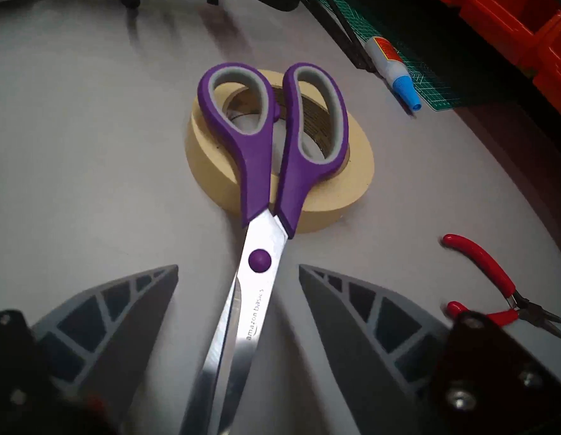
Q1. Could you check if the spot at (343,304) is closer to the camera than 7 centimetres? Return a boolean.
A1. False

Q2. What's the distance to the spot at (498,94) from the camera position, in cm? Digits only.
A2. 43.6

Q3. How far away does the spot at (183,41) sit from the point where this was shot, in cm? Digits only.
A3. 23.4

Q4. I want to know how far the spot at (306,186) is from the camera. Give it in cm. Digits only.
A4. 14.2

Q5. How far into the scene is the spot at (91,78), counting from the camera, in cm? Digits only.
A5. 17.8

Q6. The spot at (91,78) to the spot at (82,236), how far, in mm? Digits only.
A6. 118

